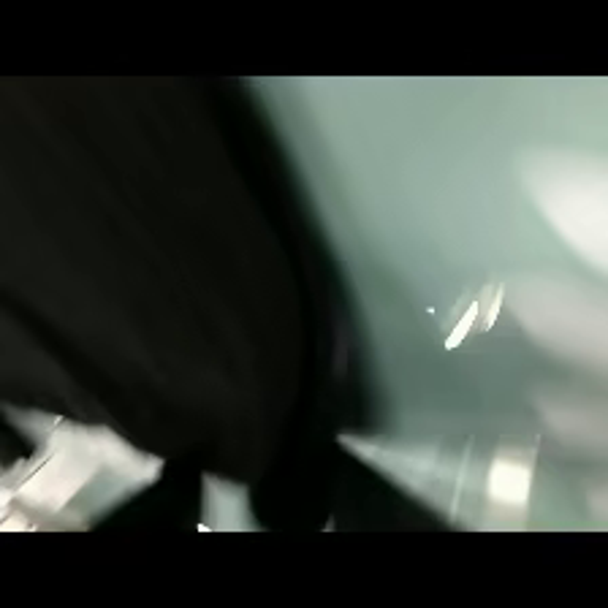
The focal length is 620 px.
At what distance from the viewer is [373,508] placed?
5.64 inches

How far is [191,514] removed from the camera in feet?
0.517

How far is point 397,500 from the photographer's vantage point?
148 millimetres

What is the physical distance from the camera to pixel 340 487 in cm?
17.0

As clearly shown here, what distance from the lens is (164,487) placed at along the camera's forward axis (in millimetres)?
157

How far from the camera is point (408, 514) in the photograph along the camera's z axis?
139 millimetres
